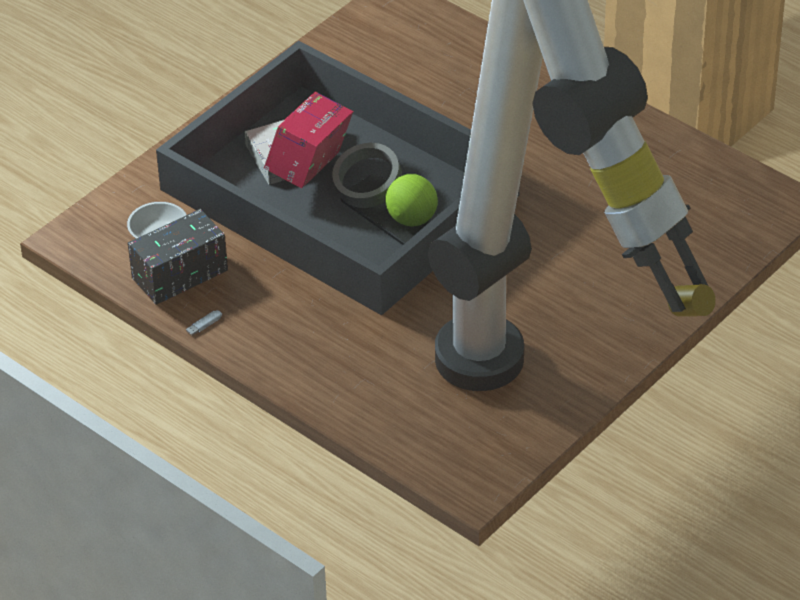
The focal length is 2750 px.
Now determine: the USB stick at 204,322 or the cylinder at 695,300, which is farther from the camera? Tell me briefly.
My answer is the USB stick.
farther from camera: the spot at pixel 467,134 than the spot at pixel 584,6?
Yes.
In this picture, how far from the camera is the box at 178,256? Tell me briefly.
Roughly 364cm from the viewpoint.
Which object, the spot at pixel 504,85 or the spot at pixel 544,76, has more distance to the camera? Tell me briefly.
I'd go with the spot at pixel 544,76.
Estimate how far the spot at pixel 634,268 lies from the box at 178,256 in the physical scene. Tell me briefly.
It comes to 61cm.
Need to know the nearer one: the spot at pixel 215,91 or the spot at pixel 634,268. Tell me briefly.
The spot at pixel 634,268 is closest.
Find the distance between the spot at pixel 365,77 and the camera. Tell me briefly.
Maybe 388cm.
